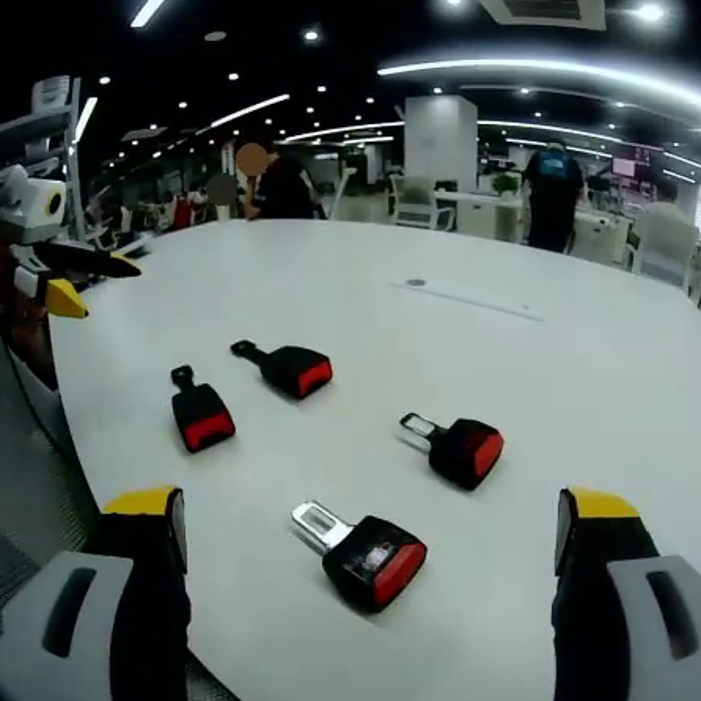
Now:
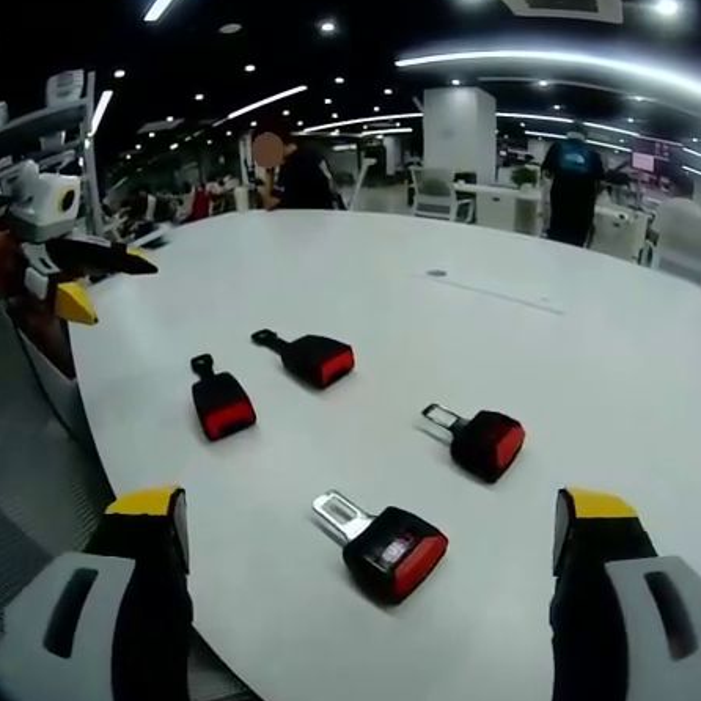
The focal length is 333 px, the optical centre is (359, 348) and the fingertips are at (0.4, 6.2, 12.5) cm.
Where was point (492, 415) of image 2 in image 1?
[470, 423]
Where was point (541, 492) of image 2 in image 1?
[521, 499]
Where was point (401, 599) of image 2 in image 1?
[382, 607]
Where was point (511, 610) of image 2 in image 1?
[497, 616]
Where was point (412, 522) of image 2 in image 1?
[391, 531]
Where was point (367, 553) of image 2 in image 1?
[346, 562]
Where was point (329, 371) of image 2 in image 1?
[306, 382]
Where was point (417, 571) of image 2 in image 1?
[397, 579]
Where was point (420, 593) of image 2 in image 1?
[401, 601]
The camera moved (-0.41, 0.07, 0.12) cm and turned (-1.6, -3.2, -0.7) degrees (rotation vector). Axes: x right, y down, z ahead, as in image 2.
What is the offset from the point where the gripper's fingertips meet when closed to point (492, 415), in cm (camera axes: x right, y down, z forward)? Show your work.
Same point in image 1: (470, 423)
Lens distortion: small
Without the rotation = (470, 423) rotated by (1.6, 3.2, 0.7) degrees = (489, 416)
Disparity in x = 489 − 492 = -3 px, too small to triangulate
Depth ≈ 24.9 cm
Right of the camera ≈ 10.7 cm
Down from the camera ≈ 5.4 cm
From the fingertips = (right, down, depth) − fingertips = (10.7, 5.4, 24.9) − (0.4, 6.2, 12.5) = (10.3, -0.8, 12.4) cm
Would closing now pinch that exact spot? no
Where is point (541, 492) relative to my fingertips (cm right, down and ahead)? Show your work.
Same point in image 1: (521, 499)
Lens distortion: too large to triangulate
Depth ≈ 20.8 cm
Right of the camera ≈ 13.8 cm
Down from the camera ≈ 11.0 cm
From the fingertips = (right, down, depth) − fingertips = (13.8, 11.0, 20.8) − (0.4, 6.2, 12.5) = (13.4, 4.8, 8.3) cm
Would closing now pinch that exact spot? no
